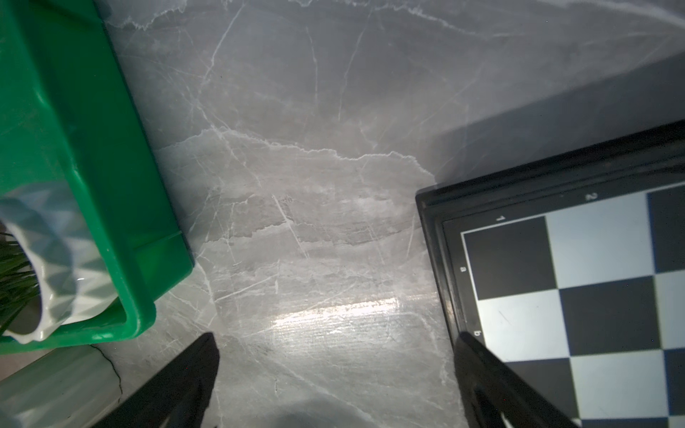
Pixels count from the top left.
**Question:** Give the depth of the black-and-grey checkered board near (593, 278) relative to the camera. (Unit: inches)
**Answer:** 4.3 in.

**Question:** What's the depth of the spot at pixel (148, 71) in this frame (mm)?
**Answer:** 181 mm.

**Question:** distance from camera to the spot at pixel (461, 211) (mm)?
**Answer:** 117 mm.

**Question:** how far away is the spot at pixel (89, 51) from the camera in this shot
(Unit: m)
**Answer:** 0.161 m.

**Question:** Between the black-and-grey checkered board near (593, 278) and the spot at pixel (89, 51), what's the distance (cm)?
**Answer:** 31.6 cm.

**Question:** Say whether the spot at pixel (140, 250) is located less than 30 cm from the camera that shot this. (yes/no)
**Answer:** Yes.

